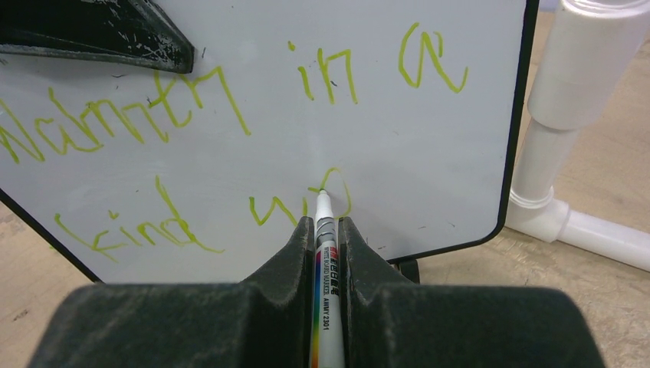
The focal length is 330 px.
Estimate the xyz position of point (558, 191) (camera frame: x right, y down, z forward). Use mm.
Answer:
(195, 2, 283)

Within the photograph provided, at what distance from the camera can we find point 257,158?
18.3 centimetres

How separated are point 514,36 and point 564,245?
0.184 m

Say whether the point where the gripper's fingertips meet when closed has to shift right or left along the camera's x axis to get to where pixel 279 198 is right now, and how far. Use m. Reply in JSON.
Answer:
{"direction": "left", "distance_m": 0.029}

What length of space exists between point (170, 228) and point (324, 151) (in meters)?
0.112

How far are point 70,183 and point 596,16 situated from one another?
259 mm

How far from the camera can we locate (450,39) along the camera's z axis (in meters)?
0.149

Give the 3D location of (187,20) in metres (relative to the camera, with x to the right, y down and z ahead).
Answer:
(-0.060, -0.070, 0.138)

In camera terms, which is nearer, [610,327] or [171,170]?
[171,170]

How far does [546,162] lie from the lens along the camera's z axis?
0.649 feet

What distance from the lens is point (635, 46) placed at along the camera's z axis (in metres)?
0.137

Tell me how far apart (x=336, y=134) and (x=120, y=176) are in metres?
0.122

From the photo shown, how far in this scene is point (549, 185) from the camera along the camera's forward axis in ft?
0.707

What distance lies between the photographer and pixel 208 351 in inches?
1.29

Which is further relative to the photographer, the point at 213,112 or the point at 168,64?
the point at 213,112

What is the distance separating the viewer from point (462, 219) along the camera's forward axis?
221 millimetres

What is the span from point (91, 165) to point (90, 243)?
6.5cm

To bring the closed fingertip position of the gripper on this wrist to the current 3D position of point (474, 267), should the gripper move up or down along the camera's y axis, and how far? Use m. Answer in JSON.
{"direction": "down", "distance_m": 0.036}

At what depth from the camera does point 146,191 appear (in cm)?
19.1

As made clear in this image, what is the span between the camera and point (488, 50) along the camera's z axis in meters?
0.152

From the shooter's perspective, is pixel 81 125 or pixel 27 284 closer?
pixel 81 125

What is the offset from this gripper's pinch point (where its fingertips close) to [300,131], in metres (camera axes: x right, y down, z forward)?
(-0.014, -0.056, 0.027)

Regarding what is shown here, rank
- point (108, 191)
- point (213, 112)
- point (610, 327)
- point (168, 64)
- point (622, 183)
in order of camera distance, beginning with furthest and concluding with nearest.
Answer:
point (622, 183), point (610, 327), point (108, 191), point (213, 112), point (168, 64)

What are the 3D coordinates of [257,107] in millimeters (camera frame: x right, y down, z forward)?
(-37, -40, 165)

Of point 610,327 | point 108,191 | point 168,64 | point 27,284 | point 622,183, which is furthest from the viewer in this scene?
point 27,284

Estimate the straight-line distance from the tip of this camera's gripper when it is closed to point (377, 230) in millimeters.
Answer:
82

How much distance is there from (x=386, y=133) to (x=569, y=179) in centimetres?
21.0
